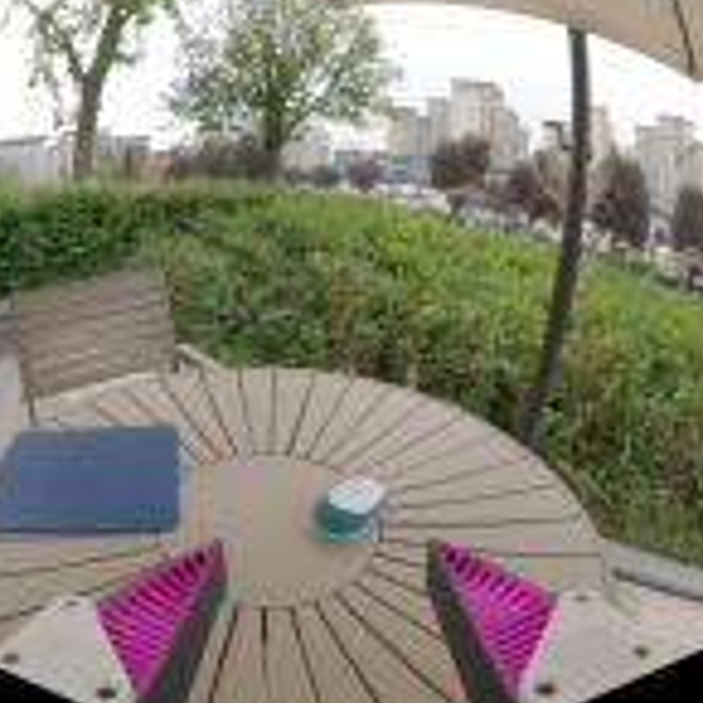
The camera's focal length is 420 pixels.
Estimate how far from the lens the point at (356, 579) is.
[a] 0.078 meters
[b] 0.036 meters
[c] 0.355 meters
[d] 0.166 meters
c
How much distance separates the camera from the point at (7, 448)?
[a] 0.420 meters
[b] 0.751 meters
a
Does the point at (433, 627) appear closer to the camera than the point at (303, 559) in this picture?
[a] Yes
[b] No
a
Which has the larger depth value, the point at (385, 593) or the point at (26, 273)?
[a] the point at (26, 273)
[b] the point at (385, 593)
a
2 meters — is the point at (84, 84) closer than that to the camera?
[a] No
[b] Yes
a
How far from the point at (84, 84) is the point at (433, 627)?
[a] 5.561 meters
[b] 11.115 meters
a
